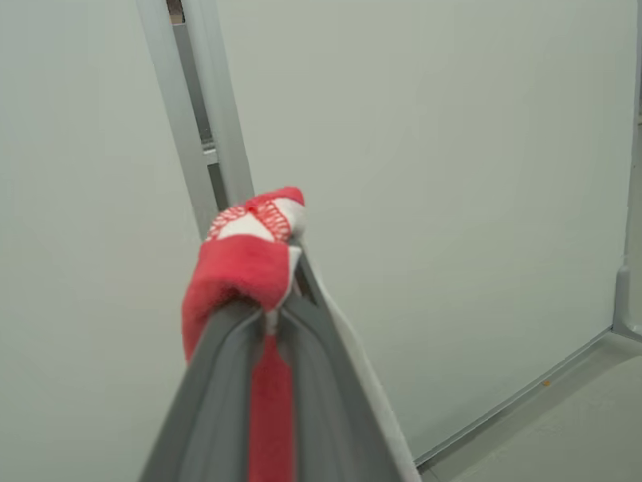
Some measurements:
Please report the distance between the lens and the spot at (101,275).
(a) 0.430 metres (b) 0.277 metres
(a)
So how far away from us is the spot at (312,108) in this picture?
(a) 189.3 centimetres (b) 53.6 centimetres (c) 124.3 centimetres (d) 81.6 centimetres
(b)
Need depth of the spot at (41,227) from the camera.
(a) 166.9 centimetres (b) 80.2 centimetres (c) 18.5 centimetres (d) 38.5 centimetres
(d)
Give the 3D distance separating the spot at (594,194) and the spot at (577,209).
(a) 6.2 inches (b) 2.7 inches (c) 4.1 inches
(b)
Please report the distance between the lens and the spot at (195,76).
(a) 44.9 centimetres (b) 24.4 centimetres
(a)
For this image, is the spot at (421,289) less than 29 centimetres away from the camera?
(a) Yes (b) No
(b)
